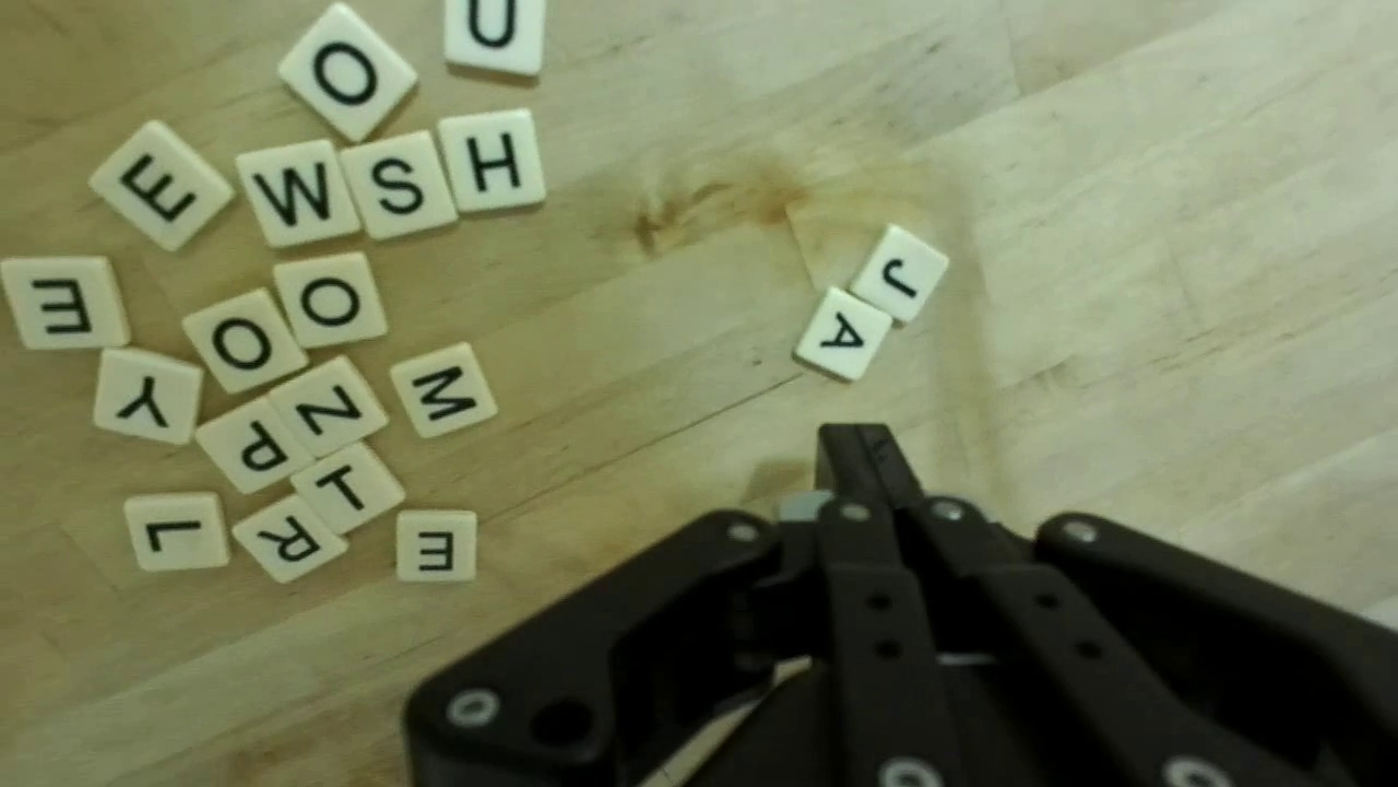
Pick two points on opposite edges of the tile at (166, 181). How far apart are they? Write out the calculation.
Physical span: about 1.9 cm
Opposite edges: (131, 221), (194, 151)
Apparent span = sqrt((194 - 131)^2 + (221 - 151)^2) = 94 px
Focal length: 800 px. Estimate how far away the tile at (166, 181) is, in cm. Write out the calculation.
Distance = focal length * physical span / apparent span = 800 * 1.9 / 94 = 16.2 cm
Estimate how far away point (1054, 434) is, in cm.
22.5
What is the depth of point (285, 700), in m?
0.211
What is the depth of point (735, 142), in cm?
17.8
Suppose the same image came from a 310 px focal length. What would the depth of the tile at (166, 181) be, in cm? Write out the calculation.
Distance = focal length * physical span / apparent span = 310 * 1.9 / 94 = 6.3 cm
